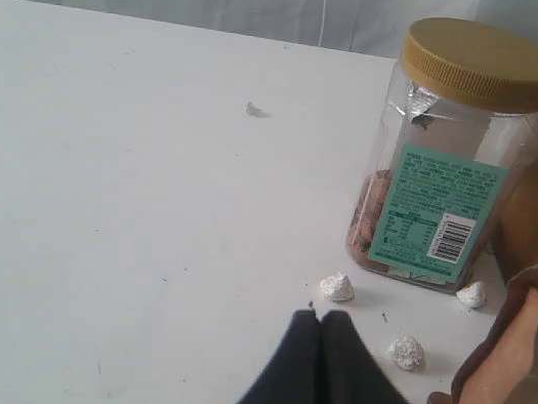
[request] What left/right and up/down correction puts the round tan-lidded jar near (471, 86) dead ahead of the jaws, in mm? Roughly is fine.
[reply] right by 80 mm and up by 41 mm
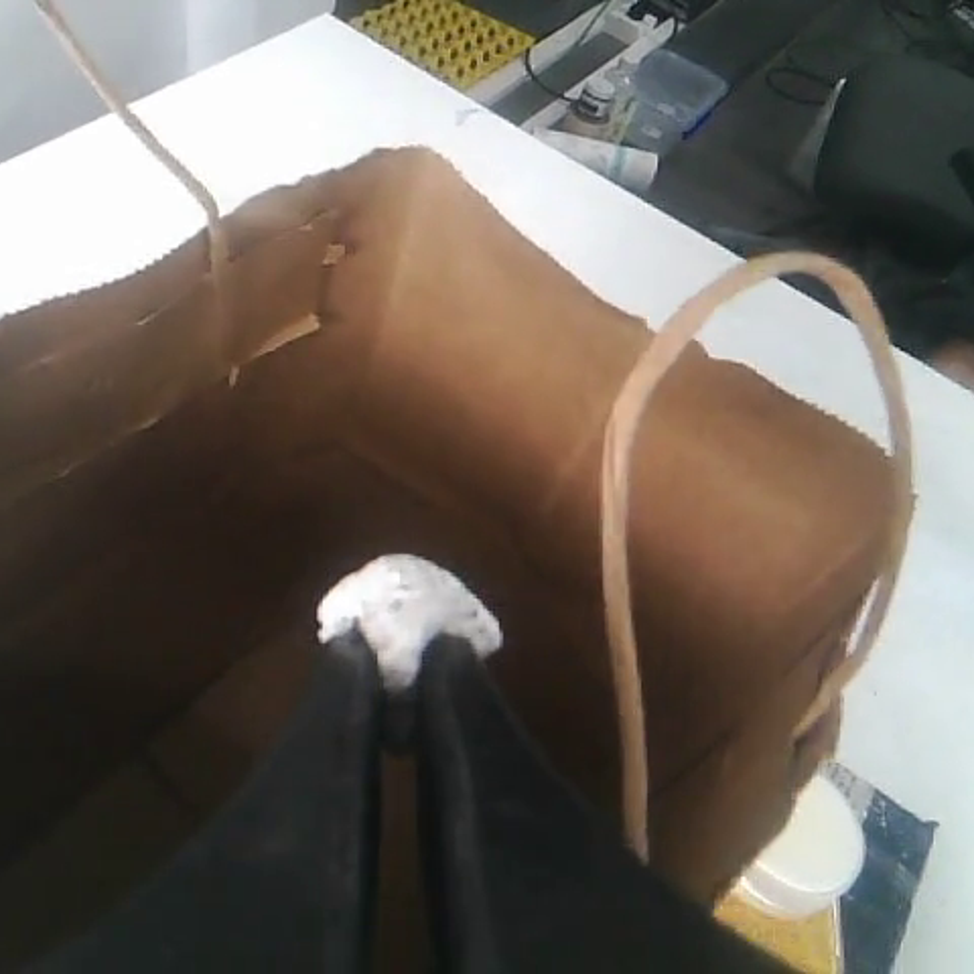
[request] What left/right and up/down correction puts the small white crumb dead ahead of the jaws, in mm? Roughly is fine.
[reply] left by 0 mm and up by 15 mm
